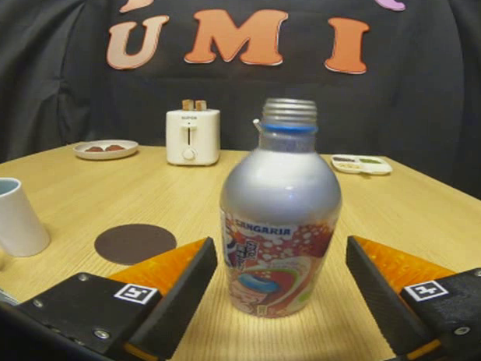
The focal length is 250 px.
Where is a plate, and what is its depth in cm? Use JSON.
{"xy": [129, 150], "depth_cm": 64.6}
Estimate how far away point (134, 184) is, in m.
0.45
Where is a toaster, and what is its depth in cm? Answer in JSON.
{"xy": [191, 122], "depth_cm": 59.0}
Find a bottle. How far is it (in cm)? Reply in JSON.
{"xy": [282, 193], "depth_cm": 13.0}
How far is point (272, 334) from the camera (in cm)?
15.0
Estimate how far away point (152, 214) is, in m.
0.34
